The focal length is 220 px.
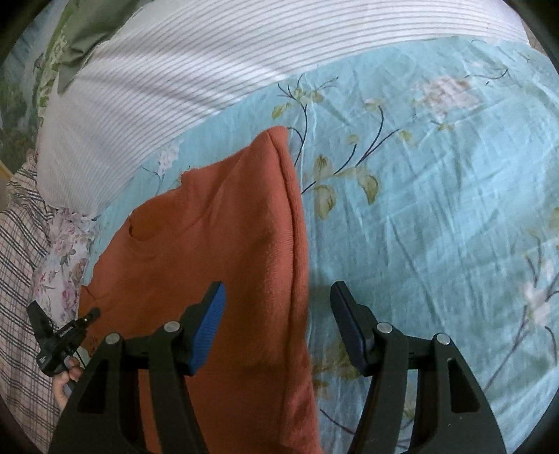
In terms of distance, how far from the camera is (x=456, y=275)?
0.08m

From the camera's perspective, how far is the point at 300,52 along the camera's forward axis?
0.23 meters

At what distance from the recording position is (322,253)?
13.3 centimetres

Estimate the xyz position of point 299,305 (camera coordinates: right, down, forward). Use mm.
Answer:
(13, 44, 119)

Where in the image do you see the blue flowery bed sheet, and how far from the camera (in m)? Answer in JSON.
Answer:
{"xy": [436, 209], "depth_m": 0.099}

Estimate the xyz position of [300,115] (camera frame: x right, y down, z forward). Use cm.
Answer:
(2.6, -12.0, 20.4)

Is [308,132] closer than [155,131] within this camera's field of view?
Yes

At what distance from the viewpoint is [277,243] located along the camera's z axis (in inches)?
5.20

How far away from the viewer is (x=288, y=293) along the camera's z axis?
0.12 meters

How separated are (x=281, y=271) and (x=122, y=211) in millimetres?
446

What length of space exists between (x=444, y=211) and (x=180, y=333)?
0.15 m

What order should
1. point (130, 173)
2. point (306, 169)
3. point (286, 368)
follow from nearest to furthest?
point (286, 368) < point (306, 169) < point (130, 173)

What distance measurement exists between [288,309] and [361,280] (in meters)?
0.04

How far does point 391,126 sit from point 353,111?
4.3cm

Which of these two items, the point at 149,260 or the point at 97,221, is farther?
the point at 97,221

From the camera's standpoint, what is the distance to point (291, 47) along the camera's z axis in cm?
22.4

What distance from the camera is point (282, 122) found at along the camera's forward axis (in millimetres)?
218

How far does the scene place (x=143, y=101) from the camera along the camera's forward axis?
26.9 centimetres
